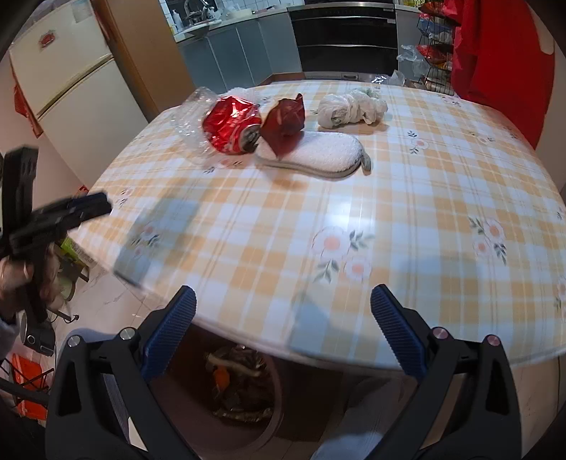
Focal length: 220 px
What's the depth of pixel (108, 294) in this frame? -> 85.6cm
What's the depth of pixel (146, 104) in this frame? -> 83.9cm
What's the depth of pixel (471, 234) in this frame? -> 18.2cm
What's the depth of pixel (406, 334) in this frame? -> 7.2cm
What's the depth of pixel (342, 62) in this frame? -> 149.4cm
What's the depth of pixel (372, 77) in this frame? -> 150.9cm
Camera distance of pixel (144, 221)? -> 31.2cm
